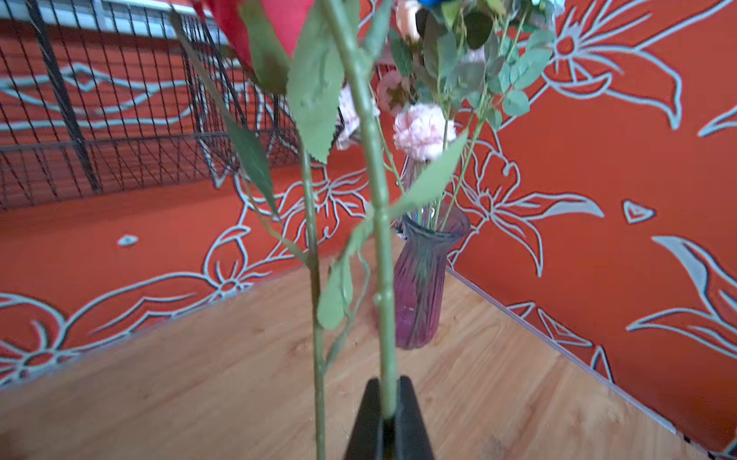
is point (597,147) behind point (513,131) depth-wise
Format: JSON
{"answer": false}
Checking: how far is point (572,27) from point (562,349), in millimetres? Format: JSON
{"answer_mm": 567}
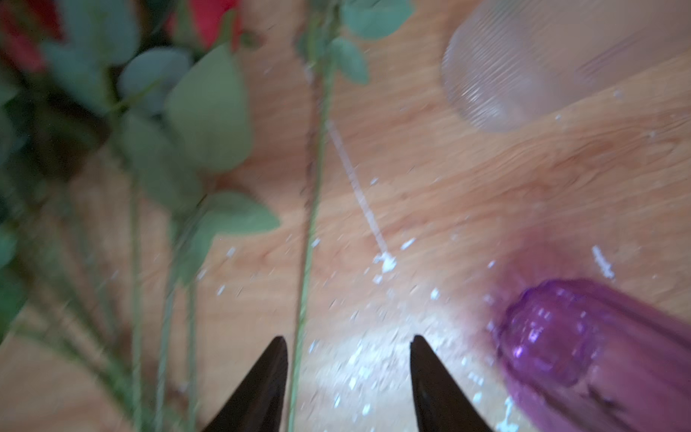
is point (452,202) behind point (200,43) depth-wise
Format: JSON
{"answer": true}
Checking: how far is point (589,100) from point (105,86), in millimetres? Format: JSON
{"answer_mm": 338}
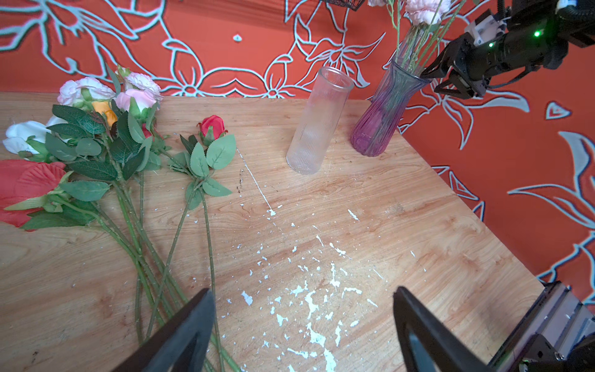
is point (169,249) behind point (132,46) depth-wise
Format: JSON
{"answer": false}
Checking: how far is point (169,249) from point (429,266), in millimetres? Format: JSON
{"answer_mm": 474}
